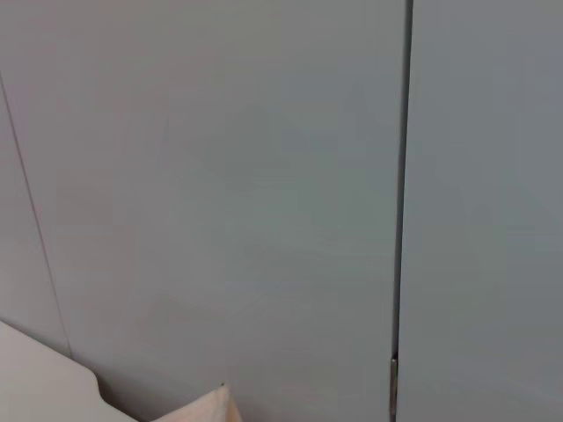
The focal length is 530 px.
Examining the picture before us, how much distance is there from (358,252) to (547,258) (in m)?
0.106

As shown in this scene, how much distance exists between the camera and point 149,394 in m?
0.544

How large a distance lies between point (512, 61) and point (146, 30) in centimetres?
23.7

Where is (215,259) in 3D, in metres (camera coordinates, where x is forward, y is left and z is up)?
(0.411, 0.056, -0.037)

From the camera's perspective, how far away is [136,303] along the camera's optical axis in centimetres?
49.6

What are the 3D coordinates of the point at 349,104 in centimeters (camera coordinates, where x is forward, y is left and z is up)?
(30.0, -3.5, 6.1)

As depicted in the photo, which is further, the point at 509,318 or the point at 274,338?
the point at 274,338

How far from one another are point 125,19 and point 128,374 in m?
0.355

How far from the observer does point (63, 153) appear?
47.4 centimetres

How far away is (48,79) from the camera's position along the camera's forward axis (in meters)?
0.447

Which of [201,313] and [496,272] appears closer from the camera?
[496,272]

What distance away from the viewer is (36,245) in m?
0.561

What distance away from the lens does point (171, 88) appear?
0.372 meters

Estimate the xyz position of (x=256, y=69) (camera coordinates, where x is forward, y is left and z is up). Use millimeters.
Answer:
(326, 19, 88)

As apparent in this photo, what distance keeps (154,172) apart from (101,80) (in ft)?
0.263

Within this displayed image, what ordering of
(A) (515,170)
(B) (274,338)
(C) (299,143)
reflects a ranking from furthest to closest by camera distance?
(B) (274,338), (C) (299,143), (A) (515,170)

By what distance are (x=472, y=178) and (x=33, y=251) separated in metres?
0.468

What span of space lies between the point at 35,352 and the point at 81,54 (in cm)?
37.0

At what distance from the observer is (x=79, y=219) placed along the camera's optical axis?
0.499m

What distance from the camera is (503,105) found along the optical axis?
26.0cm

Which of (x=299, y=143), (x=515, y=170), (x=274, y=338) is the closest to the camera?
(x=515, y=170)

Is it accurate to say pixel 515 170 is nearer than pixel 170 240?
Yes

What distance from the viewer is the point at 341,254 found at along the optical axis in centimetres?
34.1
